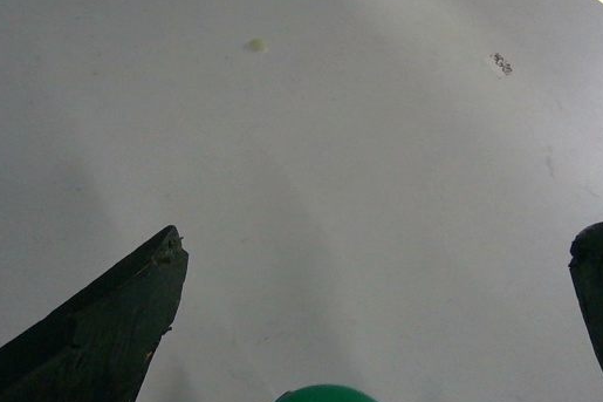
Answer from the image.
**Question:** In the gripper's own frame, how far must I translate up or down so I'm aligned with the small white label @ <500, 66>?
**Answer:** The gripper's vertical error to the small white label @ <500, 66>, expressed in its own frame, is 4.6 cm down.

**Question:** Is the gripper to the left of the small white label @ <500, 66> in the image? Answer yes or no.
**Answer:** yes

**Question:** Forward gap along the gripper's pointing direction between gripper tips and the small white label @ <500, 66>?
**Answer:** The small white label @ <500, 66> is 21.3 cm ahead.

